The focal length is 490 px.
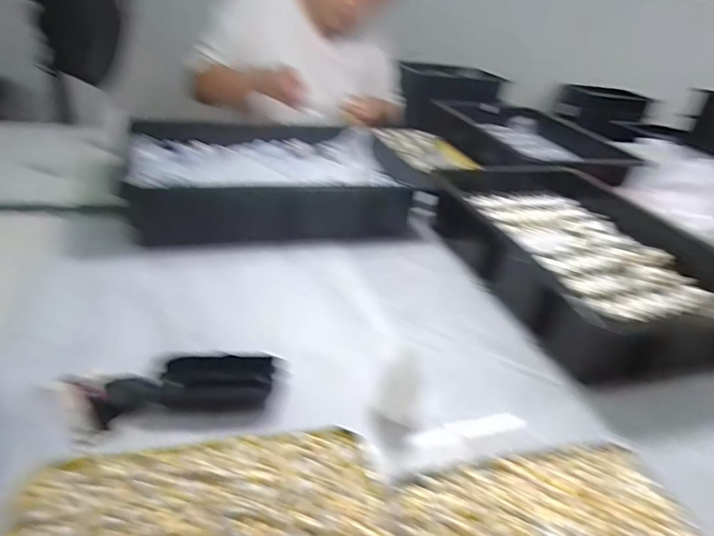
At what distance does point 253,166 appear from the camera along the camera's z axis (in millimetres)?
903

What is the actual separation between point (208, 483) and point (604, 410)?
0.403m

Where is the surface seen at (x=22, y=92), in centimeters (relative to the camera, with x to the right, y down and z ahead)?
(-76.0, -39.8, 111.8)

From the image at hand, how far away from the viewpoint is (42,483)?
34.2cm

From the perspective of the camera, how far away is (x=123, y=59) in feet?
3.836

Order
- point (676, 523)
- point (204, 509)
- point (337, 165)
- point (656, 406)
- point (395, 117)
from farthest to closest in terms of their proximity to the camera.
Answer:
point (395, 117) > point (337, 165) > point (656, 406) > point (676, 523) > point (204, 509)

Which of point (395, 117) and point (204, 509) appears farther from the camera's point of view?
point (395, 117)

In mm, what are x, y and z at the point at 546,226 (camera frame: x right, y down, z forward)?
(301, -65, 768)

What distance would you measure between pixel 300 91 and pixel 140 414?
802 mm

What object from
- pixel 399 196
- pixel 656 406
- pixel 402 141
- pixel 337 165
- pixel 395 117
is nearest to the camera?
pixel 656 406

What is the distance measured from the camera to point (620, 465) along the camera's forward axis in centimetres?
41.4

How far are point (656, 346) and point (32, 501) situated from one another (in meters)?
0.575

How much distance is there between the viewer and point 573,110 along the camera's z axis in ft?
8.043

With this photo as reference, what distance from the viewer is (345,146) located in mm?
902

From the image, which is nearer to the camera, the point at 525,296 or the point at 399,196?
the point at 525,296

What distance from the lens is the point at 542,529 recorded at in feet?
1.134

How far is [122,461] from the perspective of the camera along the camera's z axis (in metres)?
0.362

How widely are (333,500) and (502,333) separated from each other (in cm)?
31.8

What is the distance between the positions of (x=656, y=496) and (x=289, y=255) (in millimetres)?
459

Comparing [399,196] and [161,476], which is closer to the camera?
[161,476]

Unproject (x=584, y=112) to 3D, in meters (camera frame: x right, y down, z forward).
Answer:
(1.140, -0.778, 2.426)

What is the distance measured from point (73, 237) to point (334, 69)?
2.672 feet

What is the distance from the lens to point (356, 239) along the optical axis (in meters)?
0.719
